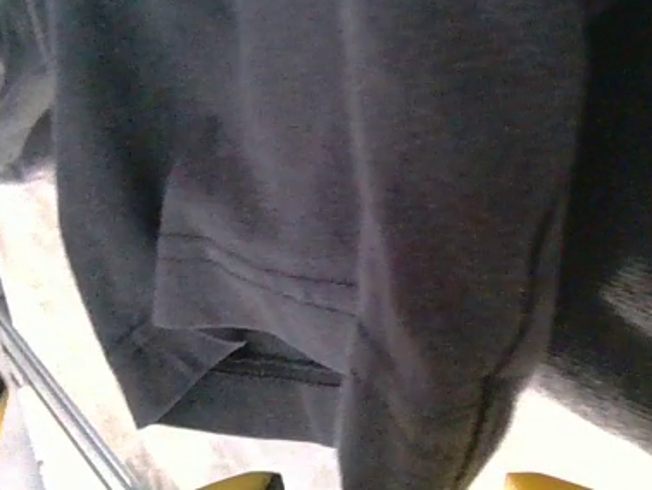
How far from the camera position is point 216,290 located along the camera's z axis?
0.492ft

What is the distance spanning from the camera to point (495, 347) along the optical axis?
89 mm

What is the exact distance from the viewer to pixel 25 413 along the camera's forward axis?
1.830 feet

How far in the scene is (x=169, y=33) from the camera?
0.451ft

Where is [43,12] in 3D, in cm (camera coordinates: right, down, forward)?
(-7.1, -5.8, 17.7)

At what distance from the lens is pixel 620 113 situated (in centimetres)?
7.9

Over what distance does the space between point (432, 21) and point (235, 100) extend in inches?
2.39

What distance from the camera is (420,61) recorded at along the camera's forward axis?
3.08 inches

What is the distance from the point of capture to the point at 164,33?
13.8 centimetres

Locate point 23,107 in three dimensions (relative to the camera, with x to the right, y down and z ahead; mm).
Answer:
(-94, -43, 221)

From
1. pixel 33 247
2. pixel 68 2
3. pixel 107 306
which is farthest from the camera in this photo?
pixel 33 247

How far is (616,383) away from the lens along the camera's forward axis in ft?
0.297

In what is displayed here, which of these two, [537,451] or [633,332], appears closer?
[633,332]

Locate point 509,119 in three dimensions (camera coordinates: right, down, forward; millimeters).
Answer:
(21, -15, 77)

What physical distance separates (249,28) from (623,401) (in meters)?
0.085

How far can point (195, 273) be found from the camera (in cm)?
15.2

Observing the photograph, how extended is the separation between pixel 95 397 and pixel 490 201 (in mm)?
340

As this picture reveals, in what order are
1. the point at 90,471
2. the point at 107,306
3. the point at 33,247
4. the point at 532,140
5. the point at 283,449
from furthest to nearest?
the point at 90,471 → the point at 33,247 → the point at 283,449 → the point at 107,306 → the point at 532,140

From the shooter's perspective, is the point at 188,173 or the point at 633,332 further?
the point at 188,173

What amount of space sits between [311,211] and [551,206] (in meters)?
0.049

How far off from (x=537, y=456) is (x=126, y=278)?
0.352 ft

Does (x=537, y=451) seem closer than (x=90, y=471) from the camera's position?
Yes

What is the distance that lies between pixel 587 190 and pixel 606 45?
18mm
